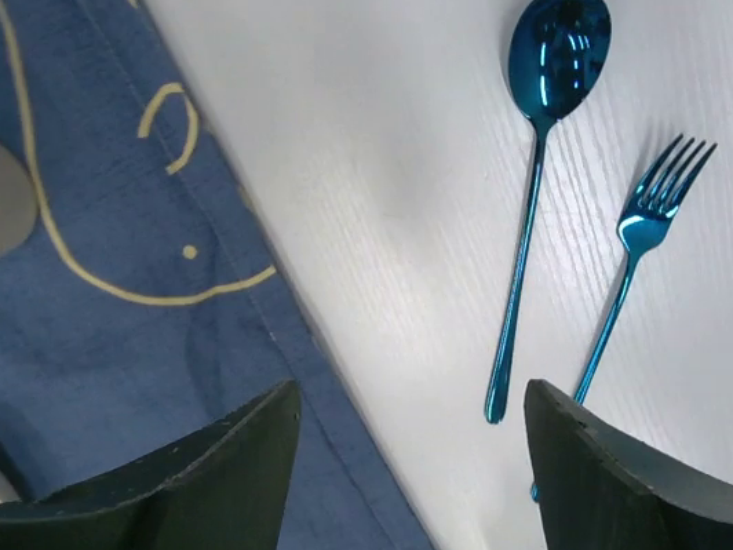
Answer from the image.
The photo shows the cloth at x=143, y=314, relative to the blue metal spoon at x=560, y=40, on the left.
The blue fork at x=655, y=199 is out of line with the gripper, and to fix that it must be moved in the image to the left.
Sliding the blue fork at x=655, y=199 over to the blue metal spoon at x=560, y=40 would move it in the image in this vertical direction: up.
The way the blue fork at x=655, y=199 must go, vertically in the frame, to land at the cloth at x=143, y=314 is down.
